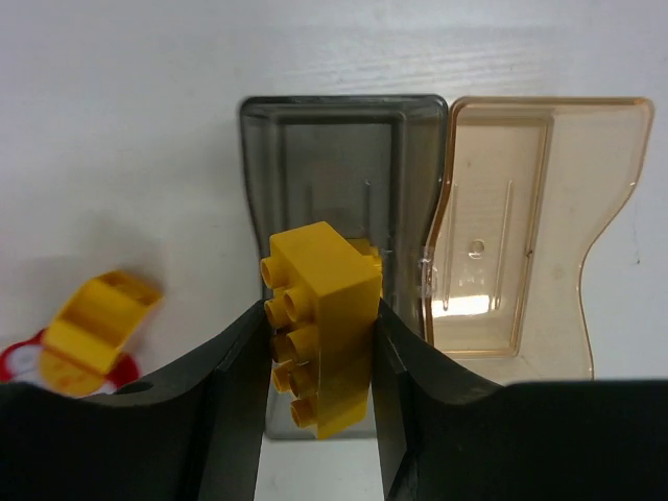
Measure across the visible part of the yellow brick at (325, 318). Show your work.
Physical span ≈ 7.2 cm
Edge pixels: (317, 222), (336, 433)
Span in pixels = √((336 − 317)² + (433 − 222)²) = 212 px
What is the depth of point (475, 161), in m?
0.227
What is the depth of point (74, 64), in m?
0.206
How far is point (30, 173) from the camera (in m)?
0.222
